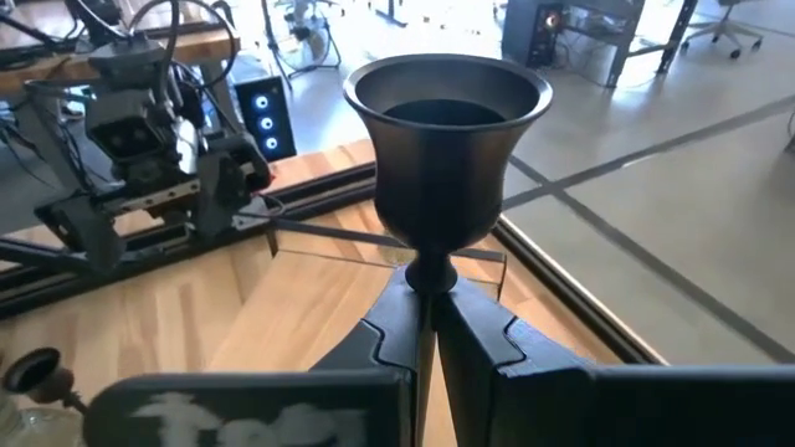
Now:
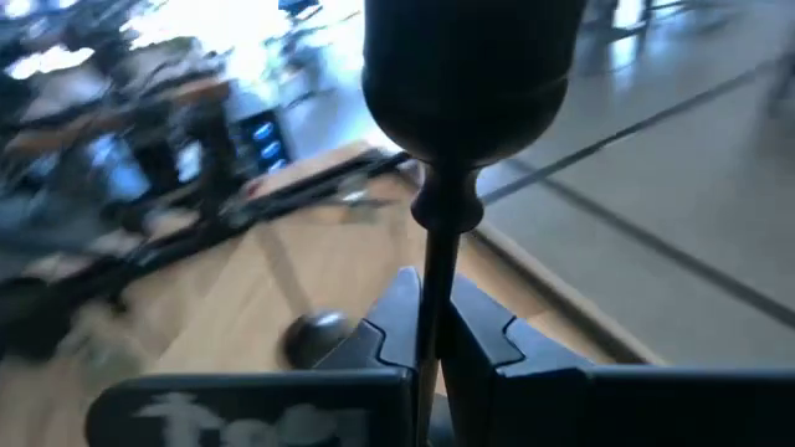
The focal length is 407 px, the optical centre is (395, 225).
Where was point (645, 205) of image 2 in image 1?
[660, 235]
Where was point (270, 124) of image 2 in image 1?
[269, 94]
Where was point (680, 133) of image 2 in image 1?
[697, 162]
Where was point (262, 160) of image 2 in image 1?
[256, 133]
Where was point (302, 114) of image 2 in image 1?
[302, 88]
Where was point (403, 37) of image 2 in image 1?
moved
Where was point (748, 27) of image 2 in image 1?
[768, 61]
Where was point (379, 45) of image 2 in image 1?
moved
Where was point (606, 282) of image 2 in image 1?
[617, 315]
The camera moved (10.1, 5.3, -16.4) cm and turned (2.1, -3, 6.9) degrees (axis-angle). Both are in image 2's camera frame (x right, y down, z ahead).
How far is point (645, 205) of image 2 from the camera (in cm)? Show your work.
In image 1: (660, 235)
Lens distortion: small
With the camera's turn undone = (660, 235) rotated by (-2.1, 3, -6.9) degrees = (692, 216)
Shift in x = 692 - 645 = 47 px
Pixels from centre = 692 - 395 = 297 px
Depth = (focal length · move right - pixels from centre · move ahead) / shift = (407 · 10.1 - 297 · (-16.4)) / 47 = (4110.7 - (-4870.8)) / 47 = 8981.5 / 47 = 191.1 cm
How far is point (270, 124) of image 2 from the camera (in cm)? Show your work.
In image 1: (269, 94)
Lens distortion: small
With the camera's turn undone = (269, 94) rotated by (-2.1, 3, -6.9) degrees = (280, 126)
Shift in x = 280 - 270 = 10 px
Pixels from centre = 280 - 395 = -115 px
Depth = (focal length · move right - pixels from centre · move ahead) / shift = (407 · 10.1 - (-115) · (-16.4)) / 10 = (4110.7 - 1886) / 10 = 2224.7 / 10 = 222.5 cm
